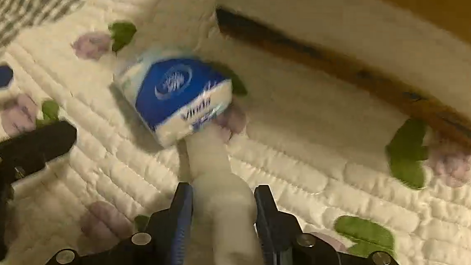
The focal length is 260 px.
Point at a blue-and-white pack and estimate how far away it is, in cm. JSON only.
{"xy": [174, 91], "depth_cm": 13.8}
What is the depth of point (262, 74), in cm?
17.1
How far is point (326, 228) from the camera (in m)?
0.118
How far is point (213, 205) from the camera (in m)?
0.108
